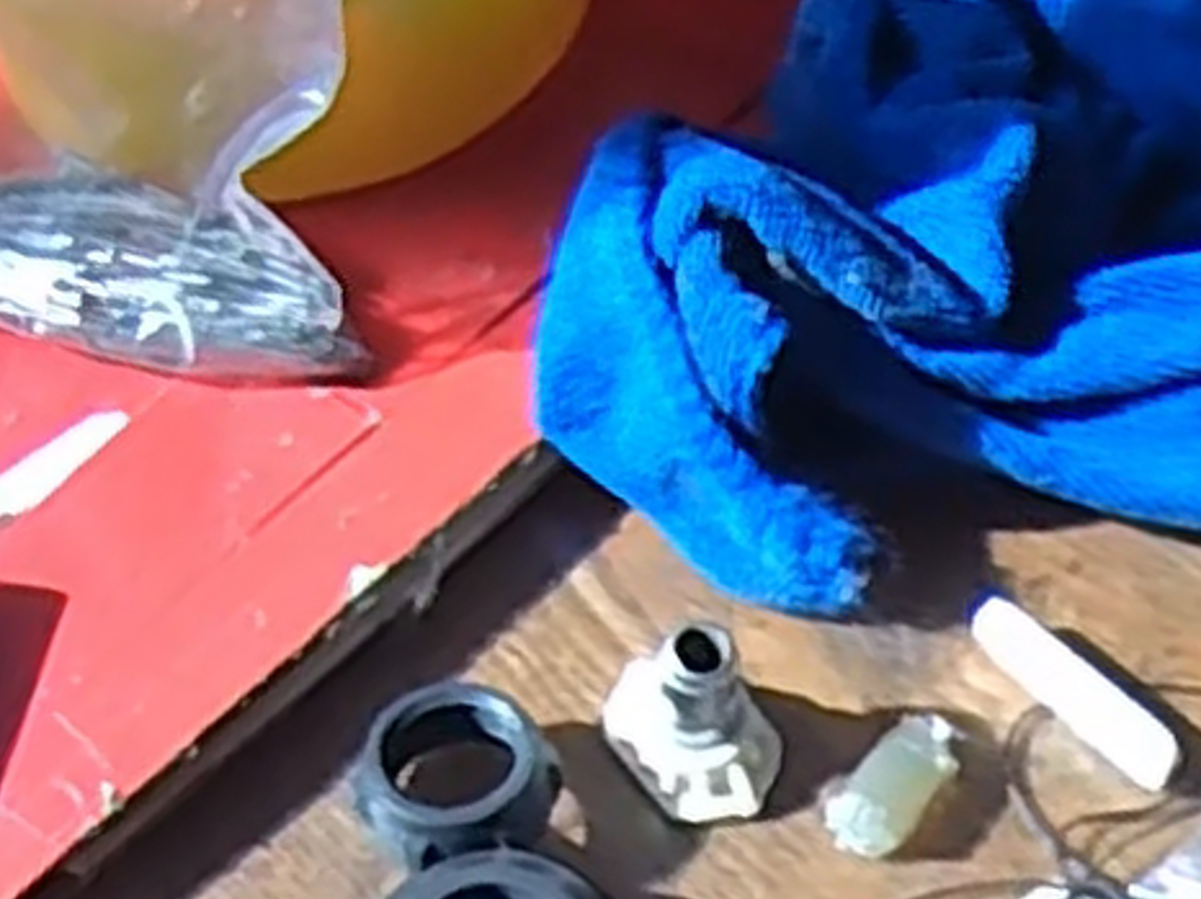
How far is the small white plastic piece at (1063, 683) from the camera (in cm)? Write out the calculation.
Edges: (976, 609), (1174, 775)
Physical size ≈ 3.9 cm
Size in the image = √((1174 − 976)² + (775 − 609)²) = 258 px
Focal length ≈ 1810 px
Depth = focal length × physical size / size in the image = 1810 × 3.9 / 258 = 27.4 cm
